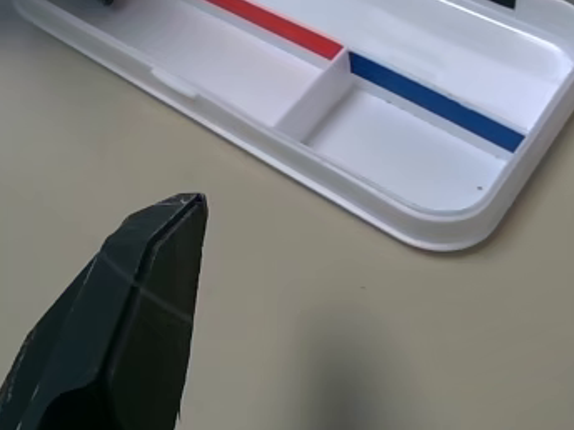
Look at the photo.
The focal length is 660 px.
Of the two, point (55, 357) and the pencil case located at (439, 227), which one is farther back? The farther one is the pencil case located at (439, 227).
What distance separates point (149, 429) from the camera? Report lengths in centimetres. Estimated at 9.2 centimetres.
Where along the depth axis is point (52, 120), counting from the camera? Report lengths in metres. 0.215 metres or so.
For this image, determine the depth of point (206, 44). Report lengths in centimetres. 21.6 centimetres from the camera.
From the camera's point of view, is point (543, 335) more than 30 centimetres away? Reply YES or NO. NO
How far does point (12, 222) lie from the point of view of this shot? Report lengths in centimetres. Its depth is about 19.8 centimetres.
